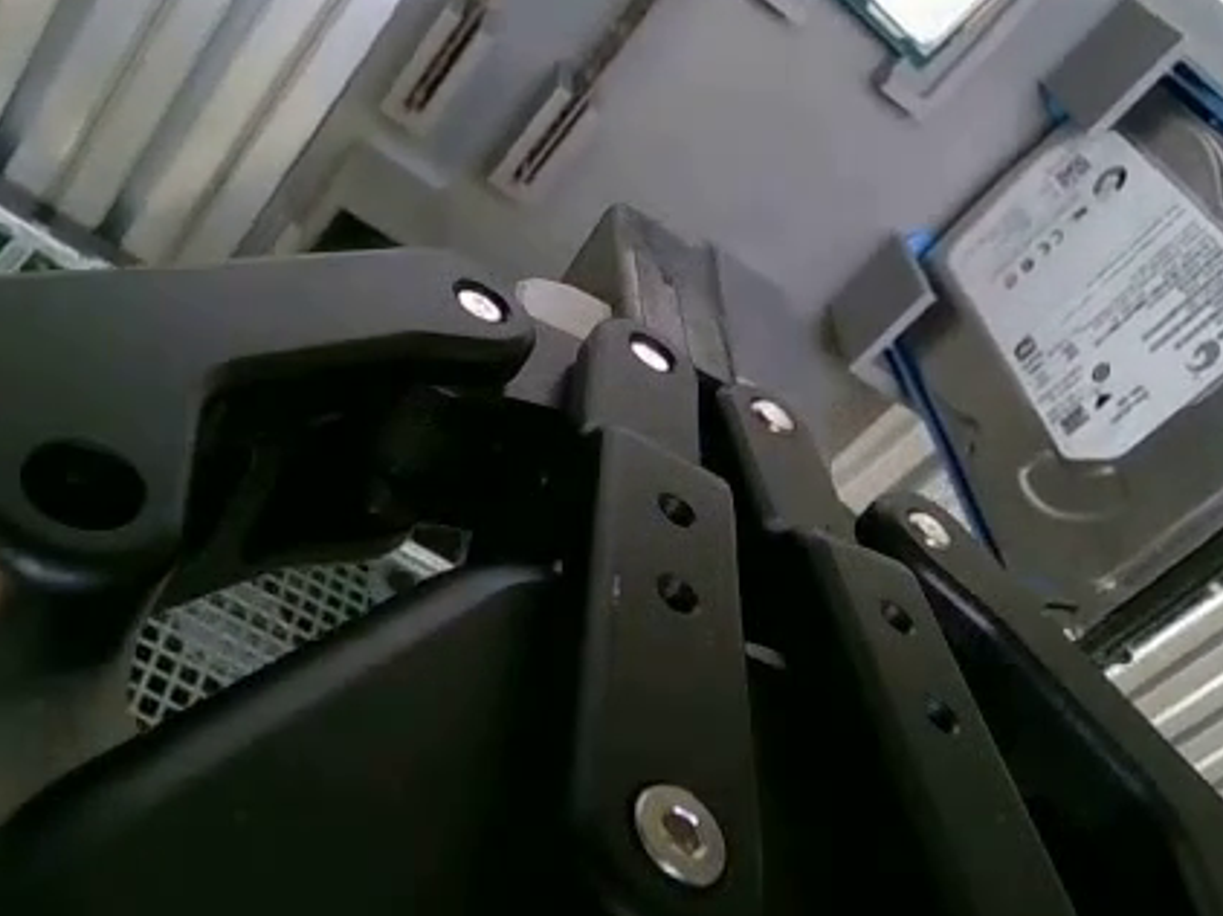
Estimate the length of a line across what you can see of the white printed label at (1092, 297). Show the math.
Real size ≈ 5.8 cm
Endpoints: (1011, 366), (1200, 208)
Size in the image = √((1200 − 1011)² + (366 − 208)²) = 246 px
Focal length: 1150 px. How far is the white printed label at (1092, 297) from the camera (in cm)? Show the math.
Depth = focal length × real size ÷ size in the image = 1150 × 5.8 ÷ 246 = 27.1 cm
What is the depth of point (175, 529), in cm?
6.8
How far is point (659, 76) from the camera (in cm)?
33.0
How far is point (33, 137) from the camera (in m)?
0.345
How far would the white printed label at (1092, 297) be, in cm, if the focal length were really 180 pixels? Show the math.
Depth = focal length × real size ÷ size in the image = 180 × 5.8 ÷ 246 = 4.2 cm
